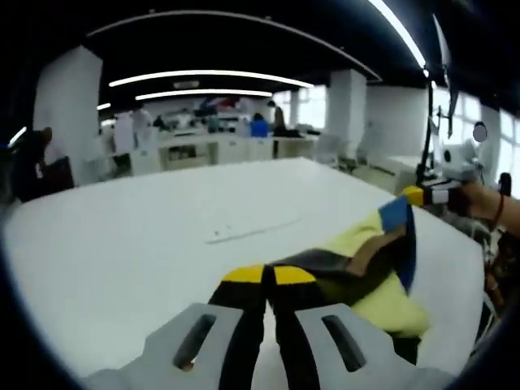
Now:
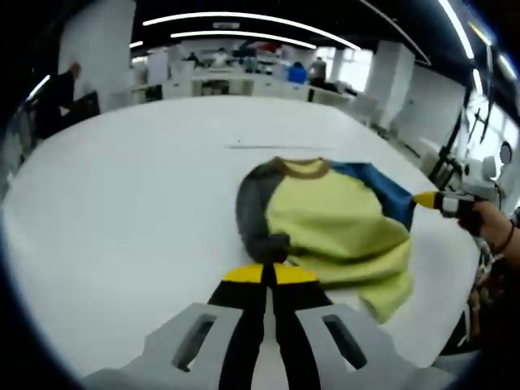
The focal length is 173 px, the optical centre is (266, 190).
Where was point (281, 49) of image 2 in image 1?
[240, 102]
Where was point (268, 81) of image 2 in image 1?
[232, 140]
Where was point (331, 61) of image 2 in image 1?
[287, 105]
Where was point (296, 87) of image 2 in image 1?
[261, 141]
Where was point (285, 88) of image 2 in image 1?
[250, 144]
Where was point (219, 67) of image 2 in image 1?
[184, 129]
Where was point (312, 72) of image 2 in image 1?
[272, 122]
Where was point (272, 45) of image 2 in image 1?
[231, 99]
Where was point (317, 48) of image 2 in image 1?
[273, 95]
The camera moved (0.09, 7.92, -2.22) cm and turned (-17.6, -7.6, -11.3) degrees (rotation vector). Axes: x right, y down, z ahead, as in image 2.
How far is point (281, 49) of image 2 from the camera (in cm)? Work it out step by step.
Match in image 1: (240, 102)
Lens distortion: too large to triangulate
Depth by eye ≈ 431.9 cm
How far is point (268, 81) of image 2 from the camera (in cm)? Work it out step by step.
Match in image 1: (232, 140)
Lens distortion: too large to triangulate
Depth by eye ≈ 192.3 cm
